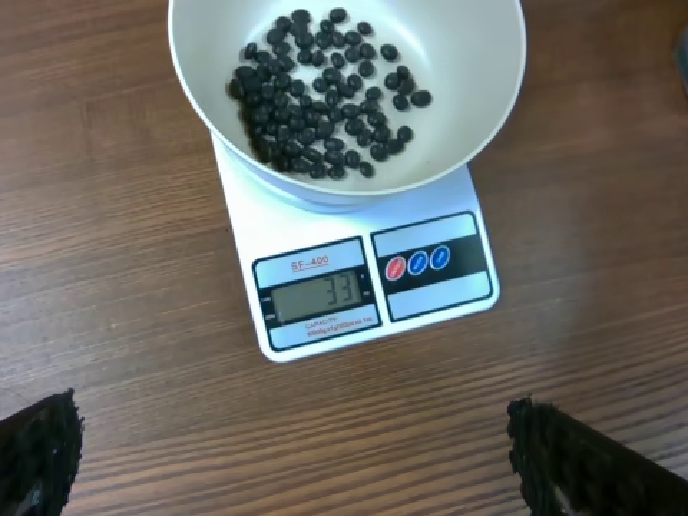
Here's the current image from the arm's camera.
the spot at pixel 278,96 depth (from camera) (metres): 0.265
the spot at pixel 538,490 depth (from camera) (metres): 0.094
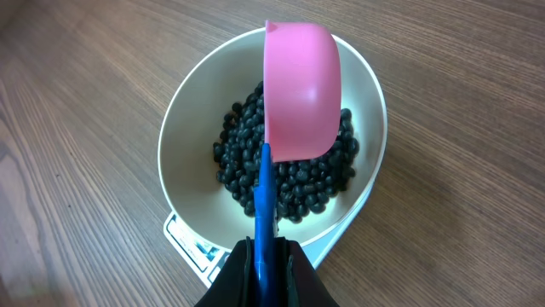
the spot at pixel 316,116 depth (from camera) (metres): 0.128
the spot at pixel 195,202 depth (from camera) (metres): 0.217
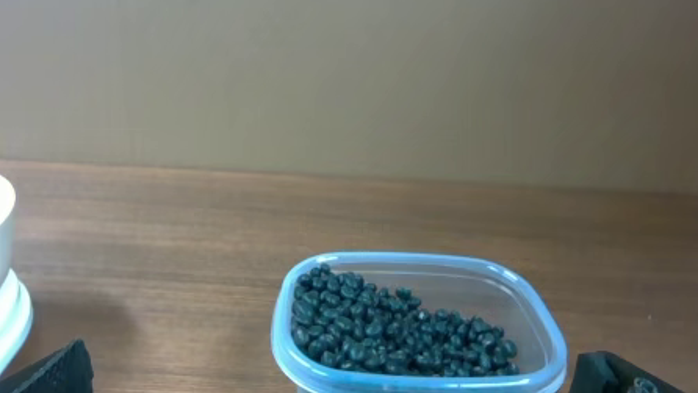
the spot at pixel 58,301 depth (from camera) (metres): 0.388
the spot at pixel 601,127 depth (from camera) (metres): 0.625
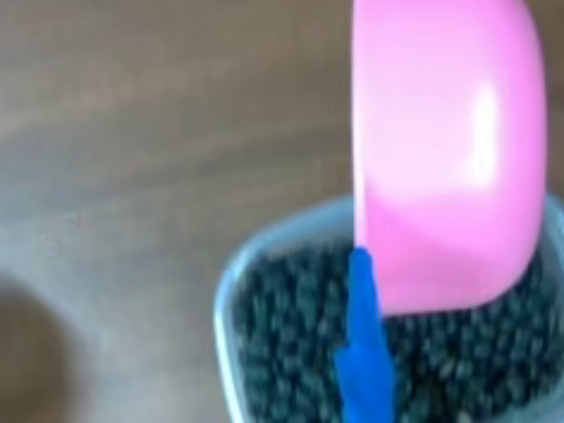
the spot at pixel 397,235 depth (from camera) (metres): 0.131
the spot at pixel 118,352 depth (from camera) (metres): 0.423
